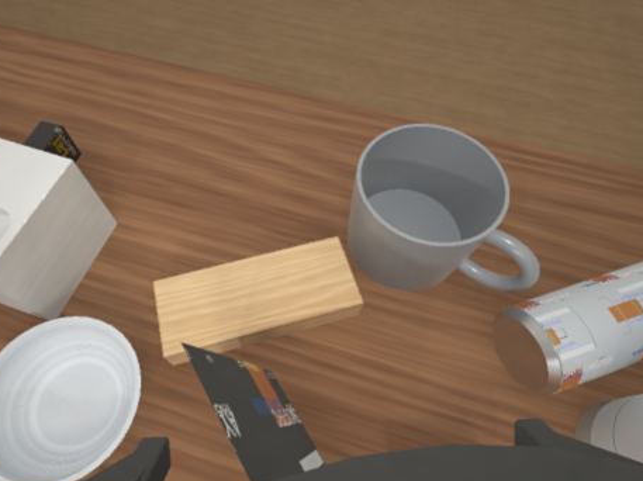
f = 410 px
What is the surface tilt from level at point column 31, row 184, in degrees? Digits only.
0
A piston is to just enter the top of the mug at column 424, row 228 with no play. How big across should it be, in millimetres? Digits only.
85
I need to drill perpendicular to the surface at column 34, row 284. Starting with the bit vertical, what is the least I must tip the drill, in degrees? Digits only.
90
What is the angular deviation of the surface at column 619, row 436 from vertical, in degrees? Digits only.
0
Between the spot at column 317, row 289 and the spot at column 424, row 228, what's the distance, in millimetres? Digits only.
99
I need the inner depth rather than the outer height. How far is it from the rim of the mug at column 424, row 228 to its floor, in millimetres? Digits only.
64
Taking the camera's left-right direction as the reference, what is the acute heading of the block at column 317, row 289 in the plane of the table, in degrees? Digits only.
18
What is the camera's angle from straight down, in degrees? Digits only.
29
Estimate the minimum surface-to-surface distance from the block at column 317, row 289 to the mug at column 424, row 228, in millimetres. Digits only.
10
